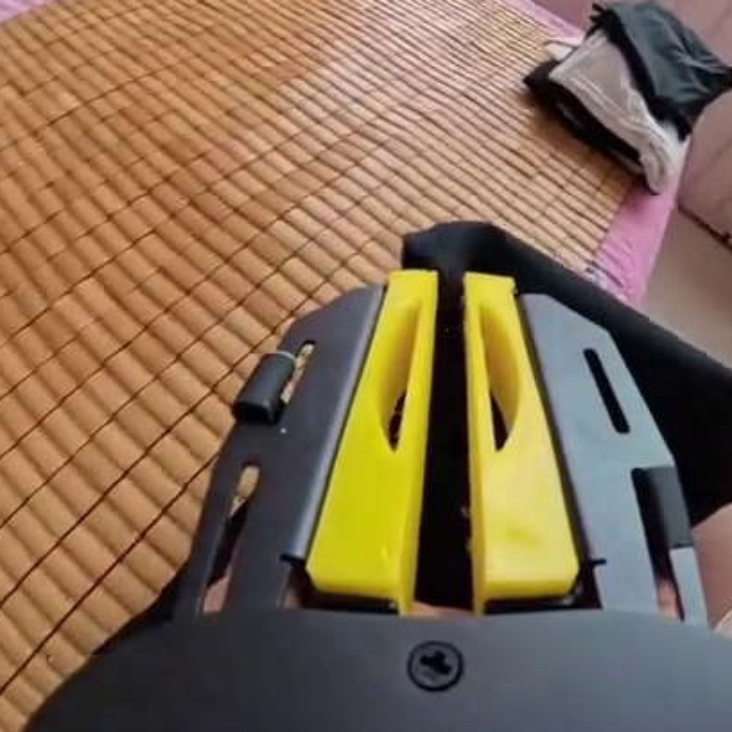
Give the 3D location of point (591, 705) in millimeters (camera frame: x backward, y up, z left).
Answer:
(-46, -39, -22)

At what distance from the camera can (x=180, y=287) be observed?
0.460 meters

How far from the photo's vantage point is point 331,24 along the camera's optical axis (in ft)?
2.309

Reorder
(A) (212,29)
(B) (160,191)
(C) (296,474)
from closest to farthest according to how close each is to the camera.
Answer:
1. (C) (296,474)
2. (B) (160,191)
3. (A) (212,29)

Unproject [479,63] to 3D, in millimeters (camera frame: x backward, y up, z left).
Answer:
(-750, 517, -186)

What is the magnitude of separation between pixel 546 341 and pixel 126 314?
0.429 metres

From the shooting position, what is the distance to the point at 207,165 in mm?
524

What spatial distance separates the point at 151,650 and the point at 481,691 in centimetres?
3.9

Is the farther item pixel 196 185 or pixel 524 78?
pixel 524 78

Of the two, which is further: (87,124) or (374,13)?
(374,13)

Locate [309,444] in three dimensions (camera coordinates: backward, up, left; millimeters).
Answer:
(-84, -13, 9)

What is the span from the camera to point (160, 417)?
408 mm

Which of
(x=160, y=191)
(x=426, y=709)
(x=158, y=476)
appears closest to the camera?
(x=426, y=709)

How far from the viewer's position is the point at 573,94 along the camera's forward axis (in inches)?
25.64

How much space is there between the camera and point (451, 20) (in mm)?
803

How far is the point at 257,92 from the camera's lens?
595 millimetres

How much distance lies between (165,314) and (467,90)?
1.863ft

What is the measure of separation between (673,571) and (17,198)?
0.605 meters

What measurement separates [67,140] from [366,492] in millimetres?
607

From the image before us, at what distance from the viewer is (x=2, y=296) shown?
41.6 centimetres

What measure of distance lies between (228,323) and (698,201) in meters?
1.856

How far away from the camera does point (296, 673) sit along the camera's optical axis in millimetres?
54

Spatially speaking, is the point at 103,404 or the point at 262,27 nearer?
the point at 103,404
